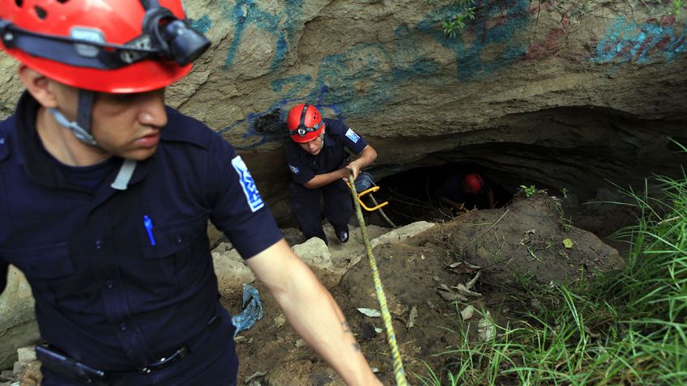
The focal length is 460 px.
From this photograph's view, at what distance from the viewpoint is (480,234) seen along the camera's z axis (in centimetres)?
337

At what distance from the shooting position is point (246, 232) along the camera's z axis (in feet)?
4.32

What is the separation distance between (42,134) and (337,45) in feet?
9.42

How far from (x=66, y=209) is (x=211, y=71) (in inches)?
96.8

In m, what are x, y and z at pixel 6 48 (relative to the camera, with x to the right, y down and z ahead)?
(-0.83, -0.36, 1.14)

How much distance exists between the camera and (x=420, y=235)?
3.70 metres

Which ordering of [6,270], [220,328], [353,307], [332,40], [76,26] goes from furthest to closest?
[332,40] → [353,307] → [220,328] → [6,270] → [76,26]

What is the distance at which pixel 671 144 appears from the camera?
5.07 m

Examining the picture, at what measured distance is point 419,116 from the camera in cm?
466

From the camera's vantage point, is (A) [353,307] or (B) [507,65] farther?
(B) [507,65]

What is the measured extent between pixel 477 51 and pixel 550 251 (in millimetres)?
1884

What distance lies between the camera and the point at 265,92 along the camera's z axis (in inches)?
153

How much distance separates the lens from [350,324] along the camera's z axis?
2758 millimetres

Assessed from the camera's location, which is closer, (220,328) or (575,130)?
(220,328)

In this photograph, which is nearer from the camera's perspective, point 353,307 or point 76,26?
point 76,26

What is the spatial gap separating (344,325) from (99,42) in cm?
99

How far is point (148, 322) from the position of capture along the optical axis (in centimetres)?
135

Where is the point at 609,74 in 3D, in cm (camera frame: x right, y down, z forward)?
(250, -112, 431)

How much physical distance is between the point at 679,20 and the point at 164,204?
4.55 meters

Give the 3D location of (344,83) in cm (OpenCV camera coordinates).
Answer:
(1, -98, 410)

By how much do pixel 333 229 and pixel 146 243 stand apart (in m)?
4.25

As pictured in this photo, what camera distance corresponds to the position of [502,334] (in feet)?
6.73

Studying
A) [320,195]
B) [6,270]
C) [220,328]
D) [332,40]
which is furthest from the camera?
[320,195]
